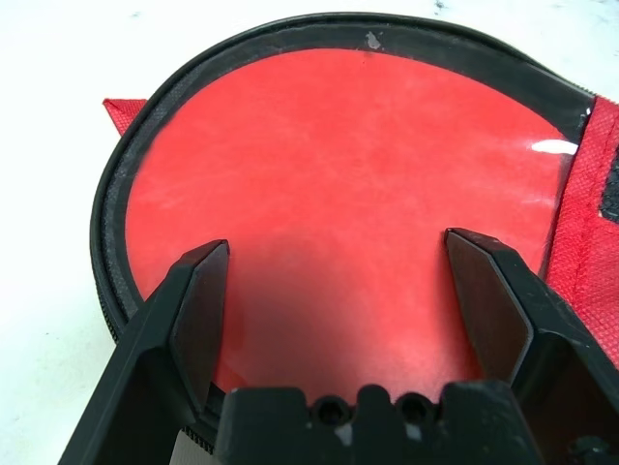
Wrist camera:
viewer distance to point (x=312, y=177) (centimetres): 12.7
closer one (point (x=70, y=363), point (x=340, y=58)): point (x=70, y=363)
front-most of point (x=412, y=26), point (x=406, y=210): point (x=406, y=210)
the glossy red round panel at pixel (x=338, y=145) camera depth (centimetres): 13.1
point (x=64, y=134) distance from lens (centimetres): 13.8
